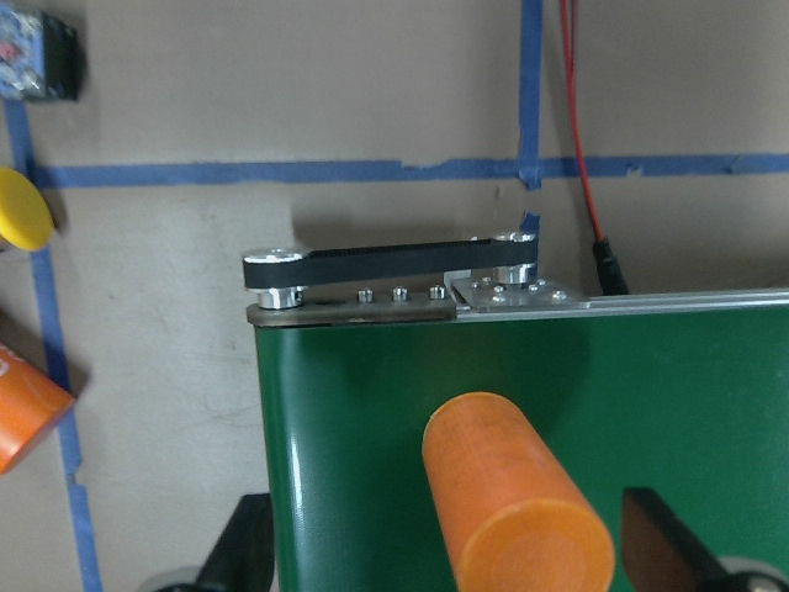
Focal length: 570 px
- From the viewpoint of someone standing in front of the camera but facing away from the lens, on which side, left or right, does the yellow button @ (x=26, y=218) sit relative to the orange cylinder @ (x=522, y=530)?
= left
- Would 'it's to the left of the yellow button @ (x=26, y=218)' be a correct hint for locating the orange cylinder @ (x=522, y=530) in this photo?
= no
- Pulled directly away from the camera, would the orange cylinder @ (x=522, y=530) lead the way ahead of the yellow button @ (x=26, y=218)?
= no
